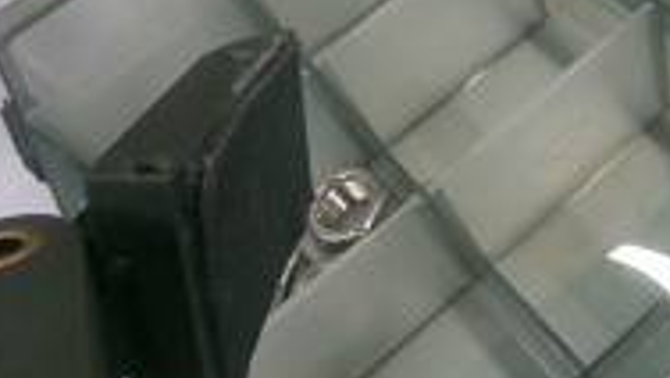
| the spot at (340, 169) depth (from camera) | 0.213 meters. |
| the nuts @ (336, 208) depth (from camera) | 0.211 meters. |
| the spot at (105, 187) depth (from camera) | 0.074 meters. |
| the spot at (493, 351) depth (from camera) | 0.177 meters. |
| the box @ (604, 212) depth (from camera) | 0.181 meters. |
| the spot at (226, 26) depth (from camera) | 0.225 meters. |
